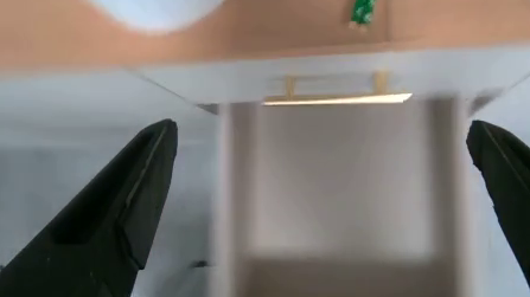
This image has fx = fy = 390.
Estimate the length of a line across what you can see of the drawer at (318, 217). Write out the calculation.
Actual span ≈ 34.5 cm
Endpoints: (214, 217), (473, 217)
Apparent span = 473 - 214 = 259 px
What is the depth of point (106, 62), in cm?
29.6
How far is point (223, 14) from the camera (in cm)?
28.6
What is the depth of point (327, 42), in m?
0.27
